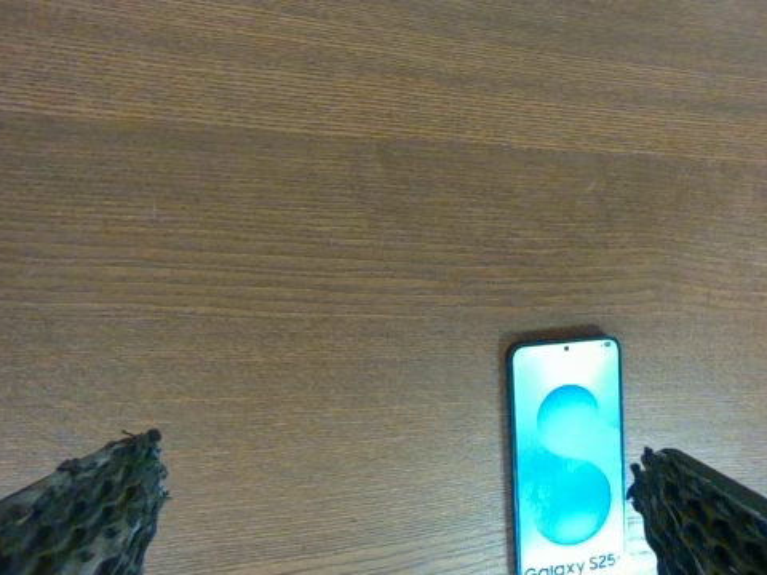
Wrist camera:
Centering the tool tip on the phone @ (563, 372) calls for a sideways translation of 9 cm to the right.
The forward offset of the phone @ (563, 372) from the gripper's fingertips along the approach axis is 20 cm.
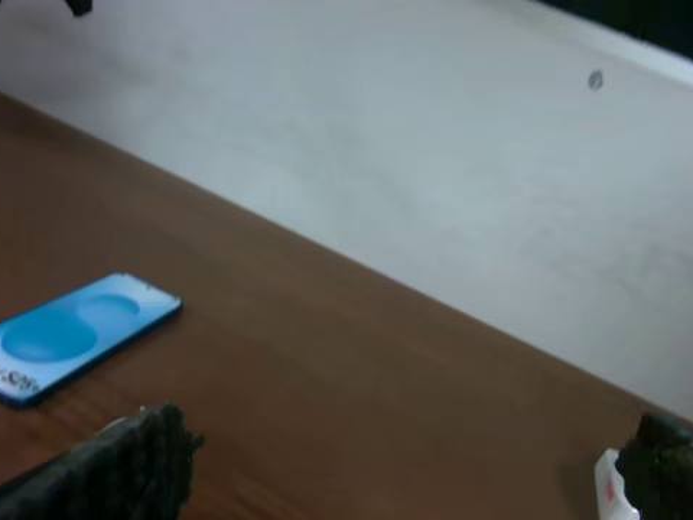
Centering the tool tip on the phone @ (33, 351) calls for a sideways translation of 27 cm to the left.
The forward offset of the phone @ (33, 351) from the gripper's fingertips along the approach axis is 19 cm.
